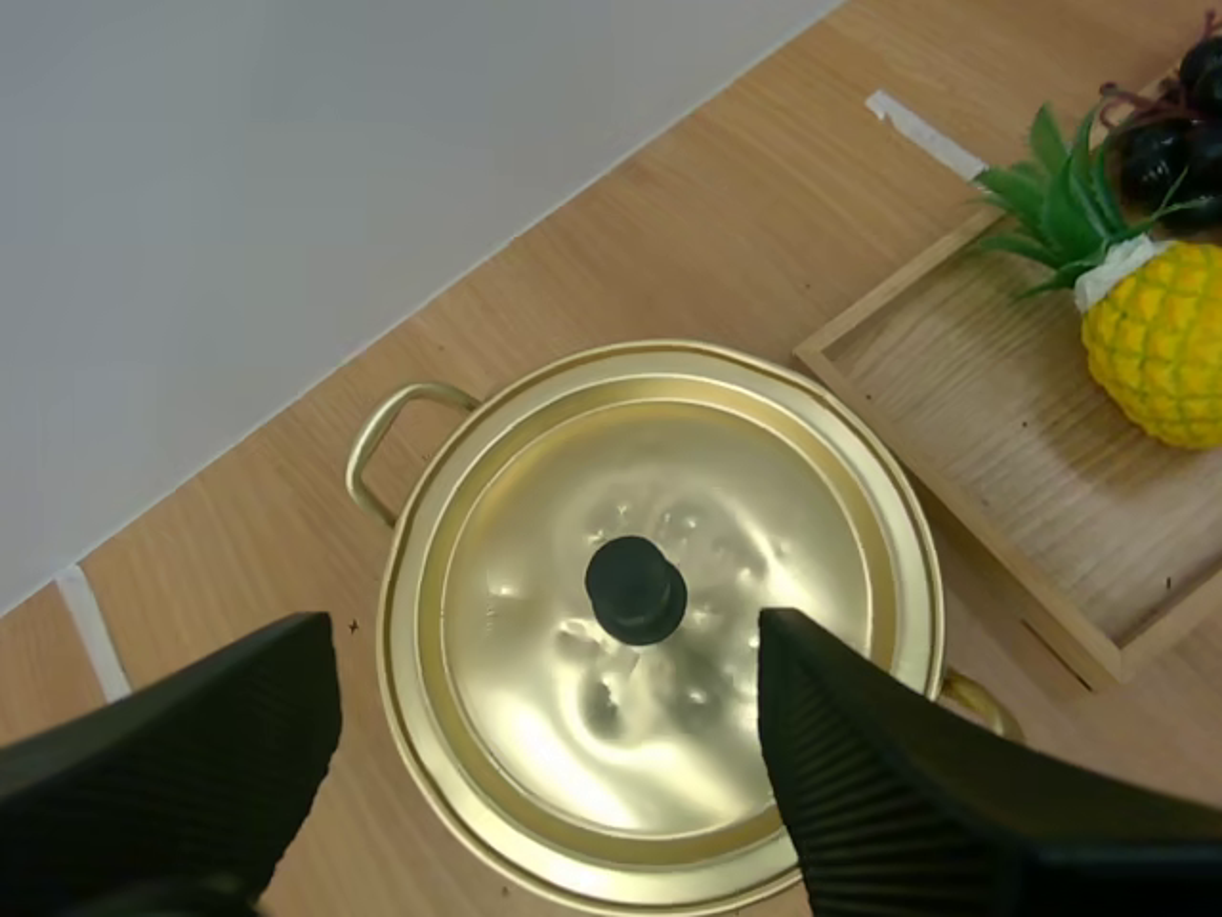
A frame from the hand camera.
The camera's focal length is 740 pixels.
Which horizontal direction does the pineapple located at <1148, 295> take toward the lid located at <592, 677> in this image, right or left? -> left
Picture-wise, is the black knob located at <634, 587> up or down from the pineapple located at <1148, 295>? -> down
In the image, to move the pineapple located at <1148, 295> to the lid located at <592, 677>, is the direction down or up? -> down
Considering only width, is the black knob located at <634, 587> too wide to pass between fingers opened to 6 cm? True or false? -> false
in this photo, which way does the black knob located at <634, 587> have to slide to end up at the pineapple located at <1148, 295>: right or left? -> right
